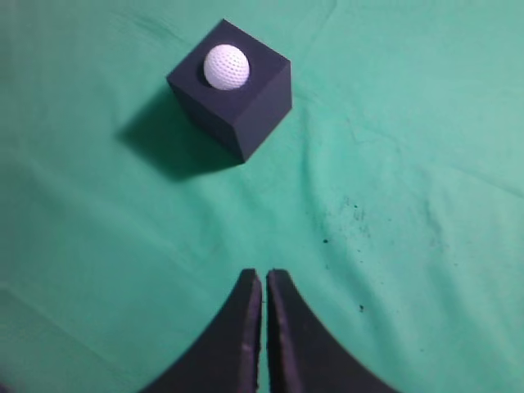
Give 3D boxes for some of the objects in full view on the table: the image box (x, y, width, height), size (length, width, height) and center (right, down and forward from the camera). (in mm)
1. black box: [167, 20, 125, 142], [87, 86, 85], [-27, -98, 403] mm

